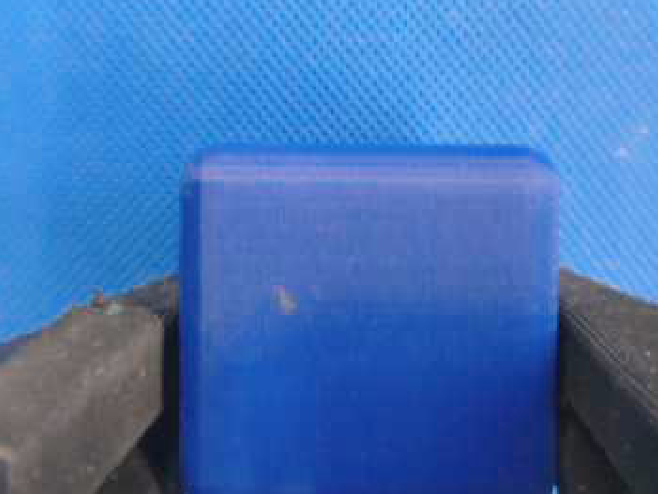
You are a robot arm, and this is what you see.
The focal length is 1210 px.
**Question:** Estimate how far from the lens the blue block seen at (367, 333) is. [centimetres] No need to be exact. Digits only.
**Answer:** 13

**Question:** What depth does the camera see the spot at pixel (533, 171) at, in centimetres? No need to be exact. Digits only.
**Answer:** 13

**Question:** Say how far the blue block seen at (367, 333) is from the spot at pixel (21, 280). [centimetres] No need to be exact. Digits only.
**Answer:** 7

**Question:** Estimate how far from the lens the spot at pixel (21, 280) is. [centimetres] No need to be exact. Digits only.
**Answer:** 18

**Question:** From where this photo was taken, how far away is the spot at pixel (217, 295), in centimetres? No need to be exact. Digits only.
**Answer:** 13

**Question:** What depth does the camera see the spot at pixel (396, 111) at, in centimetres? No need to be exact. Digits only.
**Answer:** 17

